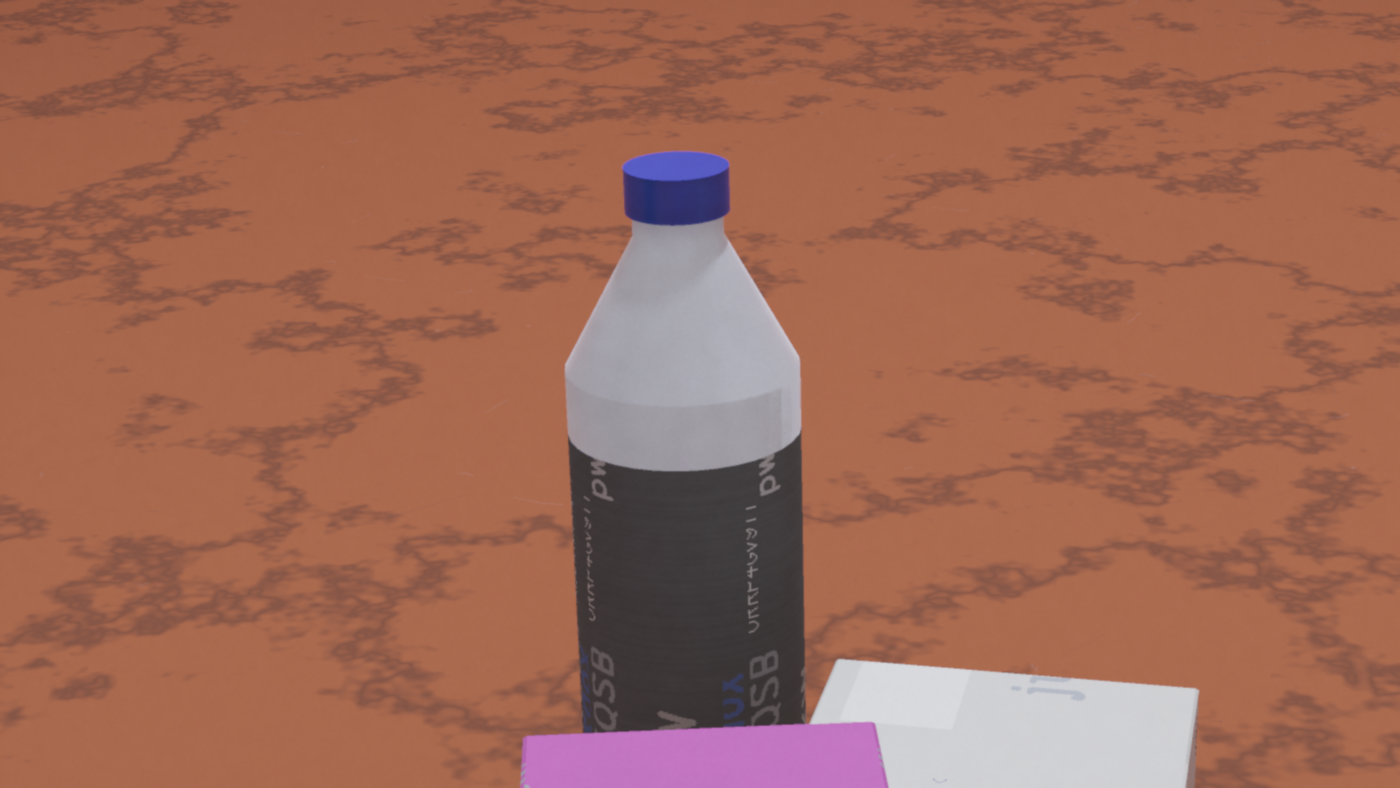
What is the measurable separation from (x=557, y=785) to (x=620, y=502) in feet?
0.894

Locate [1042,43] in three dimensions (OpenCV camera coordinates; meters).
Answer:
(0.223, -0.229, 1.703)

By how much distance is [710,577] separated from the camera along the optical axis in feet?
2.431

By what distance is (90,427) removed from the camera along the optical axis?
1.099 meters

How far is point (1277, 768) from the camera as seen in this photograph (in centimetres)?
79.8

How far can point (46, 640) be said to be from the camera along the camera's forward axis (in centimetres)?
90.7

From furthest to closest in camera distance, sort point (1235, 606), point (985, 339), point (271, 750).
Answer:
point (985, 339), point (1235, 606), point (271, 750)

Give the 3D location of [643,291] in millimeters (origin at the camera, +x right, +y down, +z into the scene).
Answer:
(-16, -29, 729)

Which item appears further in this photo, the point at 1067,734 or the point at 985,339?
the point at 985,339

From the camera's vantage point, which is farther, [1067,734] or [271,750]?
[271,750]

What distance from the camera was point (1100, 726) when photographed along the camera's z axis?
690mm

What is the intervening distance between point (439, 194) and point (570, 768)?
963 millimetres

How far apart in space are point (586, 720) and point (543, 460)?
0.279 meters

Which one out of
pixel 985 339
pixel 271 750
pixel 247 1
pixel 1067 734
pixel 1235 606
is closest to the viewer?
pixel 1067 734

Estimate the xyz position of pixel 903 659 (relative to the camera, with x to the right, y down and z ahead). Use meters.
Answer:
(0.068, 0.089, 0.874)

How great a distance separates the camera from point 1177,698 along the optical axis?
70.4 cm

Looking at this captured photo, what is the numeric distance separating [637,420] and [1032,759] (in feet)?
0.474

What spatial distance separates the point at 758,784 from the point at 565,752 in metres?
0.038

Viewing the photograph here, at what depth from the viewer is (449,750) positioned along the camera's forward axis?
0.824 m

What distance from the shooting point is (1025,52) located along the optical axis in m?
1.681

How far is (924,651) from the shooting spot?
880 millimetres

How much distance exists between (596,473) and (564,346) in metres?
0.440
